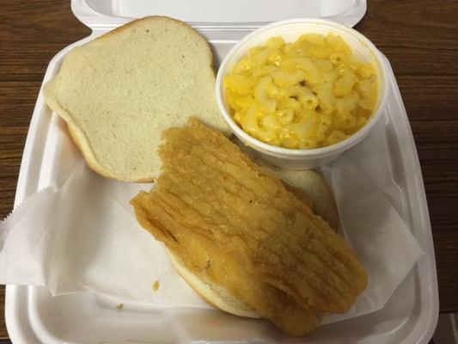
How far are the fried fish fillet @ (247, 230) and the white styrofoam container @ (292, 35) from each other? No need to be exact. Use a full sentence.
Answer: The fried fish fillet @ (247, 230) and the white styrofoam container @ (292, 35) sit about 145 mm from each other.
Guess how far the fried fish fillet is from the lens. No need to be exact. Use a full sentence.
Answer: The depth at the fried fish fillet is 351 mm.
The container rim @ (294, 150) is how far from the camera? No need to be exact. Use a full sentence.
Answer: The distance from the camera to the container rim @ (294, 150) comes out to 378 mm.
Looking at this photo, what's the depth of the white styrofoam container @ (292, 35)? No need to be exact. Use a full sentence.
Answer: The range from the camera to the white styrofoam container @ (292, 35) is 424 mm.
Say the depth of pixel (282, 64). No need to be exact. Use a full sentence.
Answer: From where the picture was taken, pixel (282, 64) is about 395 mm away.
